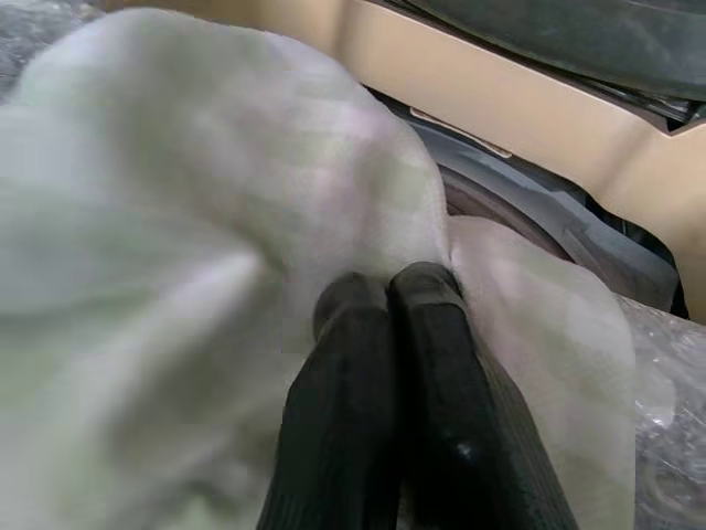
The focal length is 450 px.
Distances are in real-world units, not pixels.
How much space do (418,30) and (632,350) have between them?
33.0 centimetres

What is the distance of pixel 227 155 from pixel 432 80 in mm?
307

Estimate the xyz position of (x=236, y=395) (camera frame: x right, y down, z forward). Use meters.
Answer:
(-0.023, 0.026, 0.084)

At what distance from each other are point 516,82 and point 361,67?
0.13 m

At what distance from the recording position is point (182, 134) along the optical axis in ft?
0.32

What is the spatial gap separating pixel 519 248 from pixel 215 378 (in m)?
0.07

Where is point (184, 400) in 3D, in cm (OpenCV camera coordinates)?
(-3.1, 2.5, 7.8)

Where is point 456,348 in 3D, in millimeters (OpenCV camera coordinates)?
(14, 13, 64)

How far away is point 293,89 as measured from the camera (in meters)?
0.11

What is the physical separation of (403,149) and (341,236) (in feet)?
0.09

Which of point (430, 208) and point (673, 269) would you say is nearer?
point (430, 208)

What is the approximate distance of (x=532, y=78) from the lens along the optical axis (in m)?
0.33

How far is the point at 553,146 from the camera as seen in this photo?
0.36 metres

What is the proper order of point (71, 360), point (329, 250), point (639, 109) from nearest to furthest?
1. point (71, 360)
2. point (329, 250)
3. point (639, 109)

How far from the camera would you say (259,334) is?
92 mm

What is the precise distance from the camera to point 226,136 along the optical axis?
0.340 feet

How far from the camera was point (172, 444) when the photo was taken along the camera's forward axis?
75 millimetres

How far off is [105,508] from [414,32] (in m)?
0.37

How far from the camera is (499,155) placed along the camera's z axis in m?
0.39

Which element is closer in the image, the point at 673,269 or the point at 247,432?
the point at 247,432

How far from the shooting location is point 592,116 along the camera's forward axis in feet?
1.08

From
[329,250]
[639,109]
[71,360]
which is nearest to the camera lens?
[71,360]

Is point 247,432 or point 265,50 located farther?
point 265,50
